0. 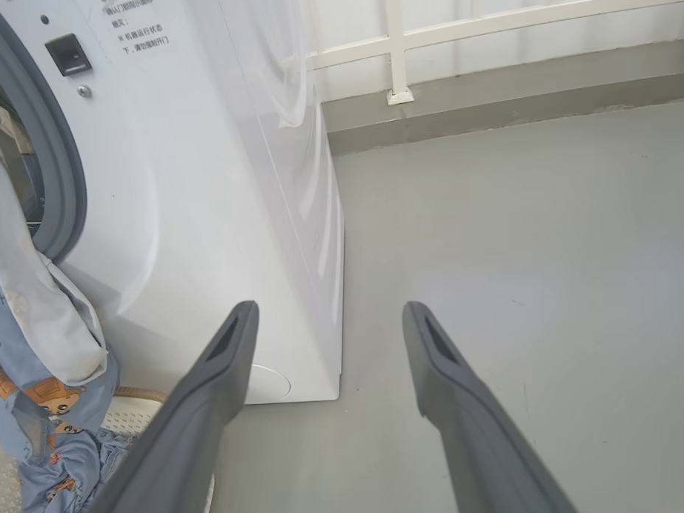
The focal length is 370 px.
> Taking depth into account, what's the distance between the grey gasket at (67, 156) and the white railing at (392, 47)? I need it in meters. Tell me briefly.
Straight line: 0.846 meters.
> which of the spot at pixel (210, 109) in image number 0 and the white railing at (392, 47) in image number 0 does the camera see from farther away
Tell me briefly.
That's the white railing at (392, 47) in image number 0.
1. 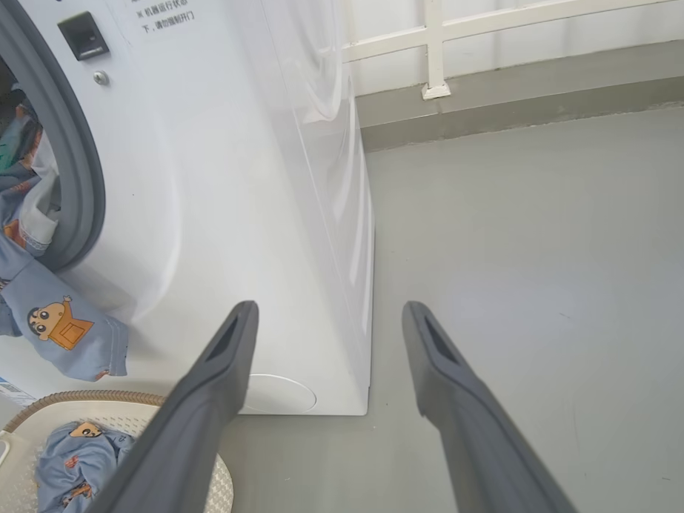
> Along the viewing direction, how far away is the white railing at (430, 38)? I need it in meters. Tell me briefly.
About 0.849 meters from the camera.
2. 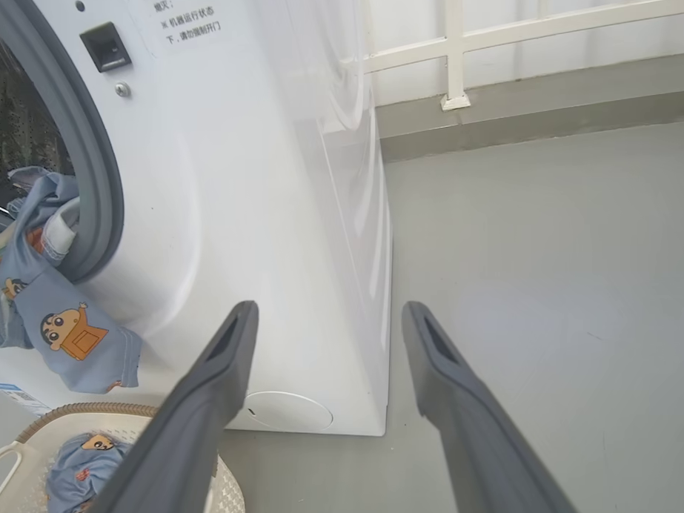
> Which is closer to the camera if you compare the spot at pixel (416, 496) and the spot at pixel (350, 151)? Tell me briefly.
The spot at pixel (350, 151) is nearer.
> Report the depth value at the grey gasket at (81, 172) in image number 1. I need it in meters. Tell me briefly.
It's roughly 0.248 meters from the lens.
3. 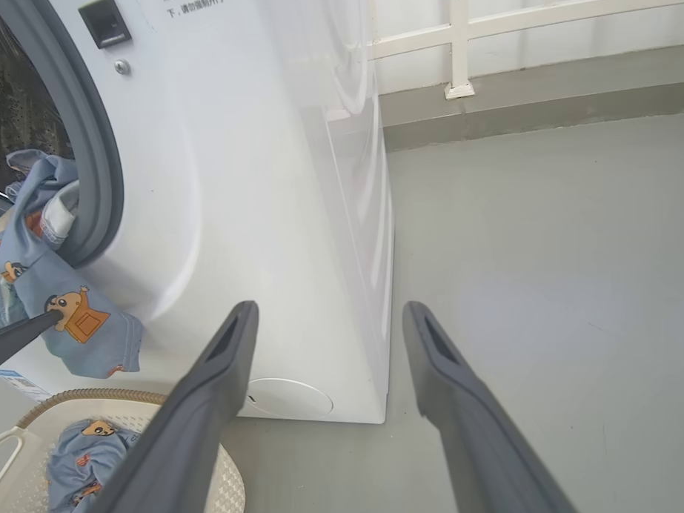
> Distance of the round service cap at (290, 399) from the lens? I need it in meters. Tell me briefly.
That's 0.405 meters.
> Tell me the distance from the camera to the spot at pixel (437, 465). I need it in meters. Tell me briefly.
Looks like 0.405 meters.
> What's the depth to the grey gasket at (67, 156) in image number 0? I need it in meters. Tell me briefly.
0.257 meters.
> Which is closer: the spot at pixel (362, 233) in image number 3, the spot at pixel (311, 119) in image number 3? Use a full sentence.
Pretty sure it's the spot at pixel (311, 119) in image number 3.
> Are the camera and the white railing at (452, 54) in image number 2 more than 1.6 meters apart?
no
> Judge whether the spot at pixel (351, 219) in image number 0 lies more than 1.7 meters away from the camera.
no
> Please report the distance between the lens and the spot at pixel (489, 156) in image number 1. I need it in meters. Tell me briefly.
Estimated at 0.853 meters.
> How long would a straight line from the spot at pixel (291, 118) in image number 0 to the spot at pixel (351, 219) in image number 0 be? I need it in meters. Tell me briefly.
That's roughly 0.432 meters.
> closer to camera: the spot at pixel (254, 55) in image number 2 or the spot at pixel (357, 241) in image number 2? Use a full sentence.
The spot at pixel (254, 55) in image number 2 is the nearer one.
